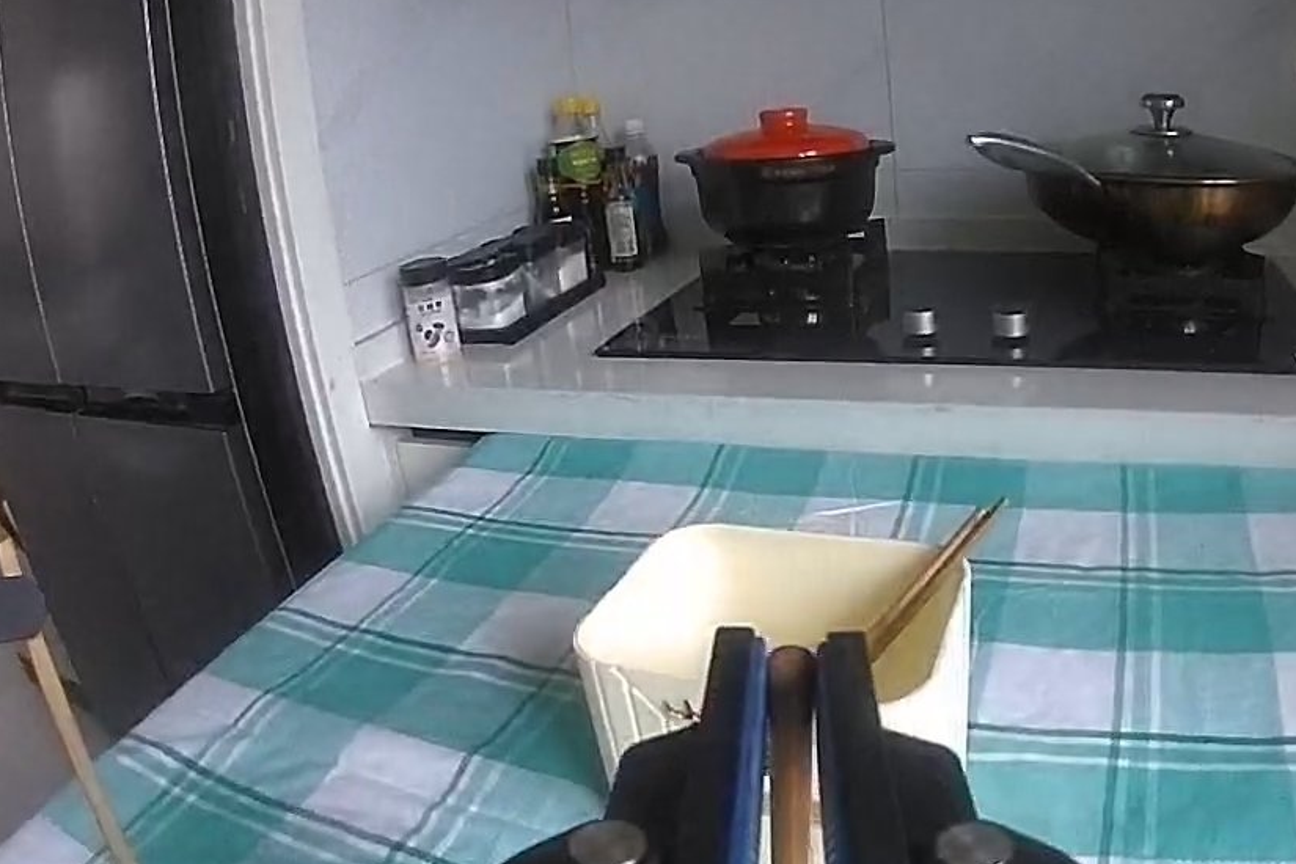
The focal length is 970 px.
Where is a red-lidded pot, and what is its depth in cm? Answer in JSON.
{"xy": [778, 179], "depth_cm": 103.0}
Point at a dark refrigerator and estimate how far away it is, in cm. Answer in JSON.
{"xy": [62, 194], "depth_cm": 99.7}
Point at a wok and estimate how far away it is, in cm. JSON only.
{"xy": [1171, 194], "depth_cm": 85.6}
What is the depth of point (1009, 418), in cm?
79.4
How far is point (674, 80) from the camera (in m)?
1.370
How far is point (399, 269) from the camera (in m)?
1.047
